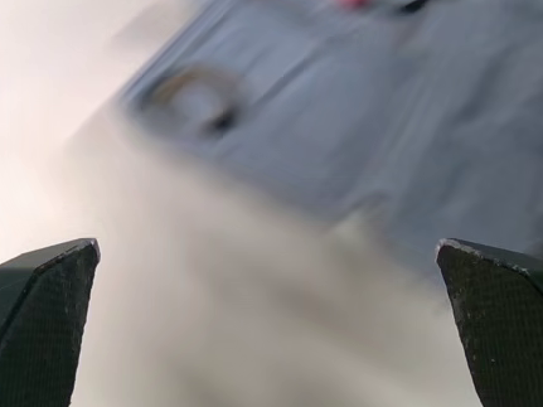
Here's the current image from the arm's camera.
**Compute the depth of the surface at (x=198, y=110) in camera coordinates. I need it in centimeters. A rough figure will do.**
24 cm.

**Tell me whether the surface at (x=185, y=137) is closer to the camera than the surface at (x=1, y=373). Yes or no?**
No.

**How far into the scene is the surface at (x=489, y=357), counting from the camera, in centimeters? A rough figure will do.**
9 cm.

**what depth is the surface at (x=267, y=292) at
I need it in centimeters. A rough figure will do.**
20 cm.

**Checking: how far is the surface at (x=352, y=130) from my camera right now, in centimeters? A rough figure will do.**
24 cm.

